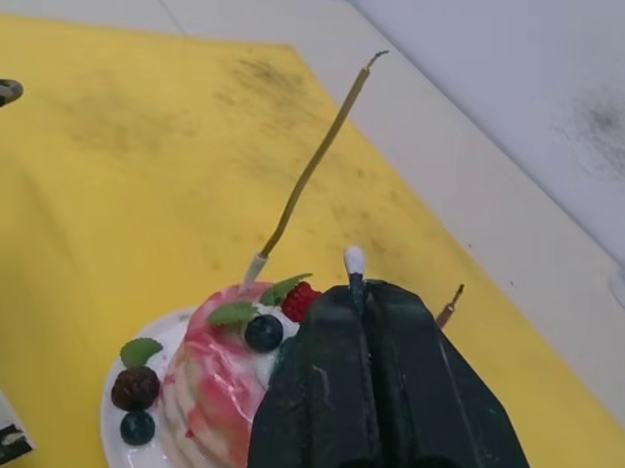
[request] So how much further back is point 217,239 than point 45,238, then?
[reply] 5.8 cm.
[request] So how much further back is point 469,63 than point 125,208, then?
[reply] 43.1 cm.
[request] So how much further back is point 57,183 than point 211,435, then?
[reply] 11.9 cm.
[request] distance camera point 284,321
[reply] 20.0 cm.
